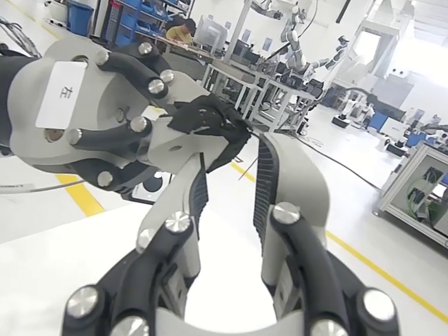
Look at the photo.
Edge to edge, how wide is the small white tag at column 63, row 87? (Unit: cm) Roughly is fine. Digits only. 2
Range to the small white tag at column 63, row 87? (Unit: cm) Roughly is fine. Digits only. 14
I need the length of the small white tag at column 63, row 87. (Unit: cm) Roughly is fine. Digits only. 4
